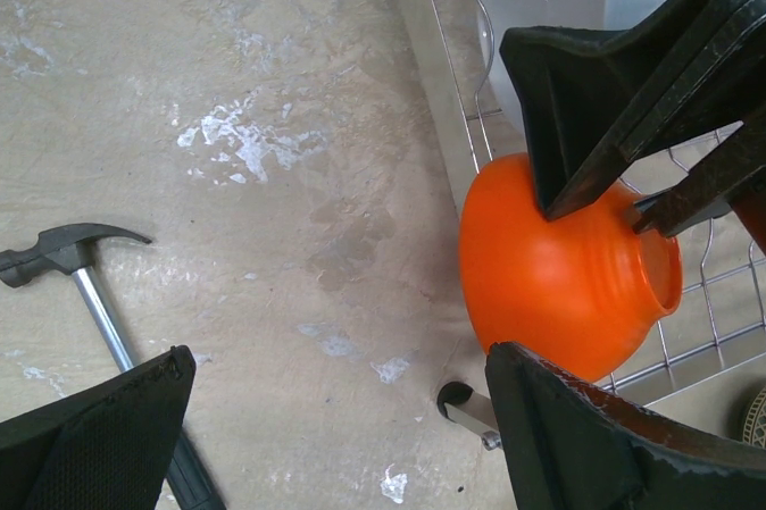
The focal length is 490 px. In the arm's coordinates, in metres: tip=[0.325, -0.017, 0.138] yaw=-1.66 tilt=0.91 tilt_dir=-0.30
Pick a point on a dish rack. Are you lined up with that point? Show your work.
Dish rack: pixel (709, 339)
Spot straight below the gripper: (299, 325)
Offset right in the picture ≈ 0.293 m
Offset up in the picture ≈ -0.013 m
Picture right, in the arm's axes = (cos(yaw), sin(yaw)) = (cos(-1.66), sin(-1.66)) = (-0.089, -0.996)
Picture up, in the arm's axes = (-sin(yaw), cos(yaw)) = (0.996, -0.089)
Move = offset right · picture right + offset up · picture up = 0.293 · (-0.089, -0.996) + (-0.013) · (0.996, -0.089) = (-0.039, -0.291) m
Target = tip + move = (0.325, -0.017) + (-0.039, -0.291) = (0.286, -0.308) m
Distance to move = √((-0.039)² + (-0.291)²) = 0.294 m
Lined up (within 0.02 m)? 0.294 ≥ 0.02, so no
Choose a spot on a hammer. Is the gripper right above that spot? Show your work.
Hammer: pixel (64, 248)
Spot straight below the gripper: (299, 325)
Offset right in the picture ≈ -0.112 m
Offset up in the picture ≈ 0.038 m
Picture right, in the arm's axes = (cos(yaw), sin(yaw)) = (cos(-1.66), sin(-1.66)) = (-0.089, -0.996)
Picture up, in the arm's axes = (-sin(yaw), cos(yaw)) = (0.996, -0.089)
Move = offset right · picture right + offset up · picture up = -0.112 · (-0.089, -0.996) + 0.038 · (0.996, -0.089) = (0.048, 0.108) m
Target = tip + move = (0.325, -0.017) + (0.048, 0.108) = (0.373, 0.091) m
Distance to move = √(0.048² + 0.108²) = 0.118 m
Lined up (within 0.02 m)? 0.118 ≥ 0.02, so no
